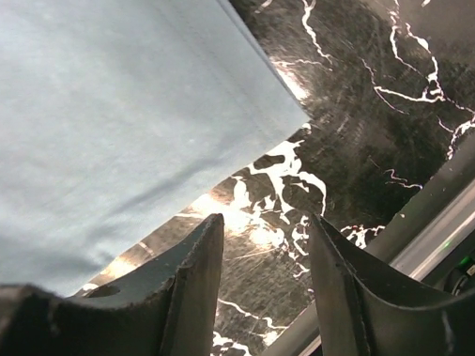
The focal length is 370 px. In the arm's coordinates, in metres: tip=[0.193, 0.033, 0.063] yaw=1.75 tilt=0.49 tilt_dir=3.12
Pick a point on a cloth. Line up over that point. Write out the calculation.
Cloth: at (122, 90)
Going straight down, the gripper lands at: (255, 171)
Gap right in the image ≈ -0.063 m
Gap up in the image ≈ 0.047 m
Image right, in the arm's axes = (cos(yaw), sin(yaw)) = (cos(1.75), sin(1.75)) = (-0.178, 0.984)
Image up, in the arm's axes = (-sin(yaw), cos(yaw)) = (-0.984, -0.178)
Move = gap right × image right + gap up × image up = -0.063 × (-0.178, 0.984) + 0.047 × (-0.984, -0.178) = (-0.035, -0.070) m
Target = tip + move = (0.193, 0.033) + (-0.035, -0.070) = (0.158, -0.037) m
Length of the move = √((-0.035)² + (-0.070)²) = 0.078 m
Already lined up (within 0.02 m)? 0.078 ≥ 0.02, so no
